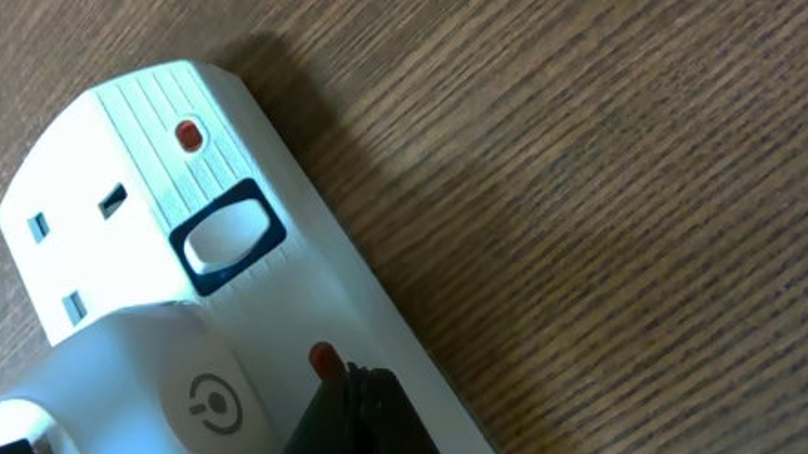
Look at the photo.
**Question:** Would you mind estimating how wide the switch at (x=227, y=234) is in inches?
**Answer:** 0.4 inches

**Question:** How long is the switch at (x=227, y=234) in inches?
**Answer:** 0.7 inches

